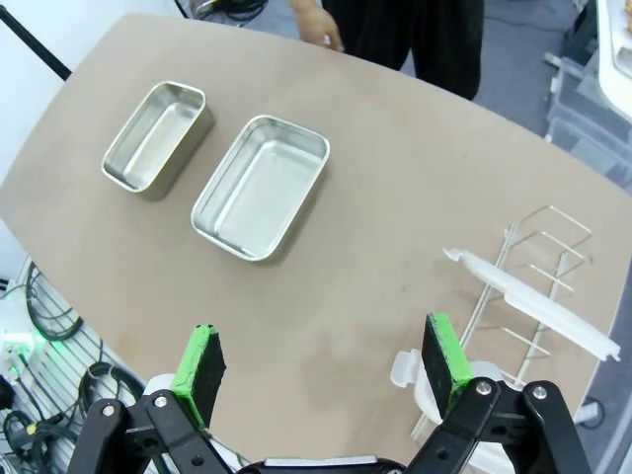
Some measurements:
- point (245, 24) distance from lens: 1756 millimetres
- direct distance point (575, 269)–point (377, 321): 286 millimetres
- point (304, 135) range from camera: 463 millimetres
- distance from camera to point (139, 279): 494 millimetres
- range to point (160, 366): 456 millimetres
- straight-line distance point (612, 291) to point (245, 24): 2077 millimetres
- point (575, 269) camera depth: 401 millimetres
